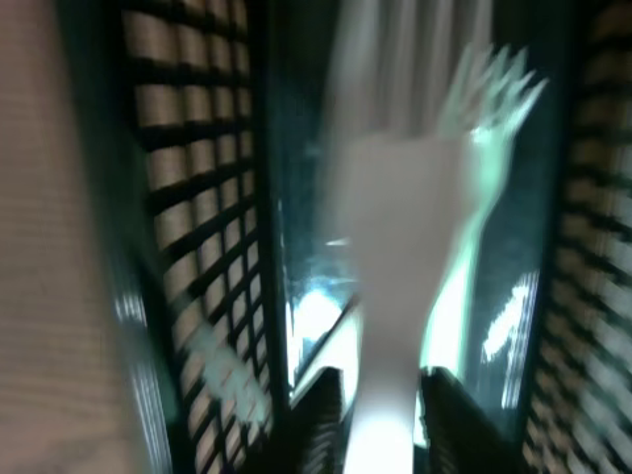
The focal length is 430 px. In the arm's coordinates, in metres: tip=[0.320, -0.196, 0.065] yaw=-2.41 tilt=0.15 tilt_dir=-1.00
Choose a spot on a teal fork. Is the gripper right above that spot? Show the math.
Teal fork: pixel (487, 157)
Spot straight below the gripper: (371, 284)
Gap right in the picture: about 0.038 m
Gap up in the picture: about 0.044 m
Picture right, in the arm's axes = (cos(yaw), sin(yaw)) = (cos(-2.41), sin(-2.41)) = (-0.744, -0.668)
Picture up, in the arm's axes = (-sin(yaw), cos(yaw)) = (0.668, -0.744)
Move = gap right * picture right + gap up * picture up = 0.038 * (-0.744, -0.668) + 0.044 * (0.668, -0.744) = (0.001, -0.058) m
Goal = tip + move = (0.320, -0.196) + (0.001, -0.058) = (0.321, -0.254) m
Distance to move = sqrt(0.001^2 + (-0.058)^2) = 0.058 m
Lined up (within 0.02 m)? 0.058 >= 0.02, so no
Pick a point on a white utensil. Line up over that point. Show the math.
White utensil: pixel (394, 210)
Spot straight below the gripper: (371, 284)
Gap right in the picture: about 0.008 m
Gap up in the picture: about 0.027 m
Picture right, in the arm's axes = (cos(yaw), sin(yaw)) = (cos(-2.41), sin(-2.41)) = (-0.744, -0.668)
Picture up, in the arm's axes = (-sin(yaw), cos(yaw)) = (0.668, -0.744)
Move = gap right * picture right + gap up * picture up = 0.008 * (-0.744, -0.668) + 0.027 * (0.668, -0.744) = (0.012, -0.025) m
Goal = tip + move = (0.320, -0.196) + (0.012, -0.025) = (0.332, -0.221) m
Distance to move = sqrt(0.012^2 + (-0.025)^2) = 0.028 m
Lined up already (within 0.02 m)? 0.028 >= 0.02, so no
